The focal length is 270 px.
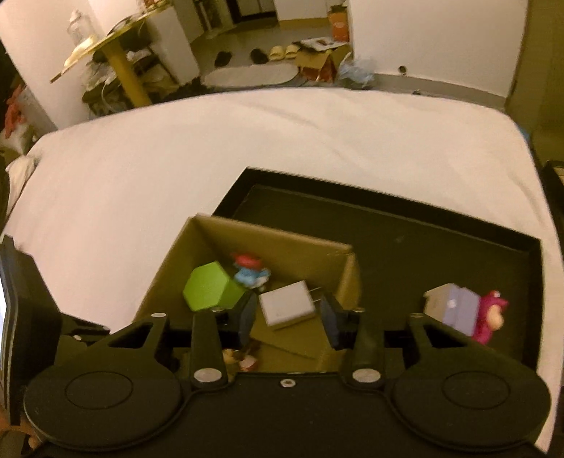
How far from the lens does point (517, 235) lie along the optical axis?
0.24 meters

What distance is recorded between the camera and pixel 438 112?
0.40m

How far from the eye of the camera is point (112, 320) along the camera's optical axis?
316 millimetres

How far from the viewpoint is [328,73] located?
123.9cm

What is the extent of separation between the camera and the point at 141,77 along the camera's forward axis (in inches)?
50.45

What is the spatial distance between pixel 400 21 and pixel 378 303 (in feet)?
4.35

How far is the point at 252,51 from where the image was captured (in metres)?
1.62

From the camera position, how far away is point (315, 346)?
0.25m

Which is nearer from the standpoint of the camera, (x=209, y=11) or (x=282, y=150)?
(x=282, y=150)

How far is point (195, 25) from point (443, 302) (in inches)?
121.37

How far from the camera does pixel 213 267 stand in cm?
26.0

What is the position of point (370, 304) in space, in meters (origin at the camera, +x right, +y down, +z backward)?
(0.096, 0.082, -0.274)

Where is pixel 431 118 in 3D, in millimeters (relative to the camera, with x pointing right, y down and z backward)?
(267, -201, -399)

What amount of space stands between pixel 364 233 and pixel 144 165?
449 millimetres

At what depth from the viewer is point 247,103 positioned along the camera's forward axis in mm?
528

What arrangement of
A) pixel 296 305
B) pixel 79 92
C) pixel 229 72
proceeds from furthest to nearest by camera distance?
pixel 229 72
pixel 79 92
pixel 296 305

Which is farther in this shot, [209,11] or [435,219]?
[209,11]

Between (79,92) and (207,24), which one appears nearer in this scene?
(79,92)

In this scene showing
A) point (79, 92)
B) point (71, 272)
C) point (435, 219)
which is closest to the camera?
point (435, 219)

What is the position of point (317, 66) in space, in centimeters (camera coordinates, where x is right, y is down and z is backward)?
(18.0, -85.6, -121.5)

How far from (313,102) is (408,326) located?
496mm

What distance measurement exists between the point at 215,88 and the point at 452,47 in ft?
4.59

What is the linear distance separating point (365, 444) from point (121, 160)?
66.9 cm
